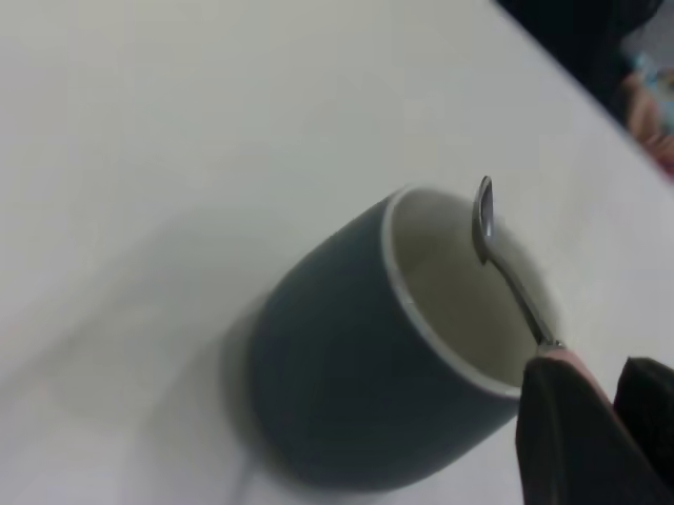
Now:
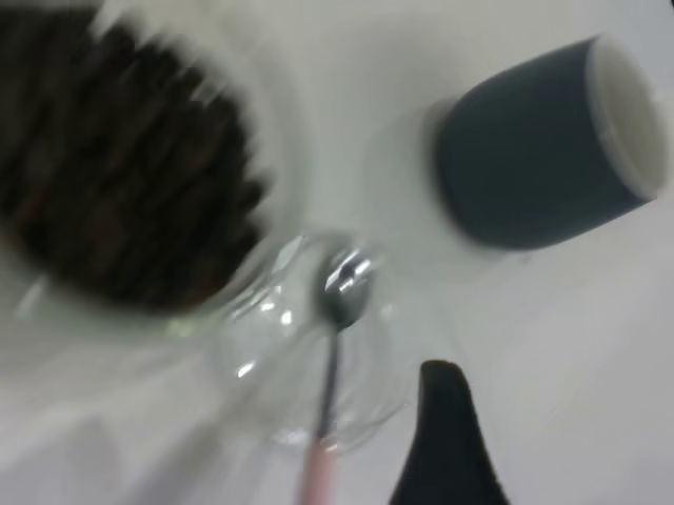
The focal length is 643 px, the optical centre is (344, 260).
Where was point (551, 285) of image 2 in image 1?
[487, 452]
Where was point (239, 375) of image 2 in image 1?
out of view
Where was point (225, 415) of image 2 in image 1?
out of view
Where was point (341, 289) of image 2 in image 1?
out of view
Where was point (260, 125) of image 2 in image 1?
out of view
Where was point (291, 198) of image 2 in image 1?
out of view
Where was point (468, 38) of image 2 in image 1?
[270, 185]
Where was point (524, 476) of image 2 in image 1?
out of view
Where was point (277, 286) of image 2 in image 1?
out of view
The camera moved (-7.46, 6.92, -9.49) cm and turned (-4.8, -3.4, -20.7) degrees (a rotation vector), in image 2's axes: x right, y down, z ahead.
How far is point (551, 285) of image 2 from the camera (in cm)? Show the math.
Same point in image 1: (487, 452)
Lens distortion: small
Without the rotation = (487, 452) rotated by (4.8, 3.4, 20.7) degrees = (456, 442)
Shift in y = 442 − 285 = 157 px
Pixels from centre = 442 − 260 = 182 px
Depth = (focal length × move down − pixels from centre × move ahead) / shift = (643 × 6.92 − 182 × (-9.49)) / 157 = (4449.56 − (-1727.18)) / 157 = 6176.74 / 157 = 39.3 cm
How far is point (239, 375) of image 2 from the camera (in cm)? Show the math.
Same point in image 1: out of view, so can't triangulate
Depth by eye ≈ 23.6 cm
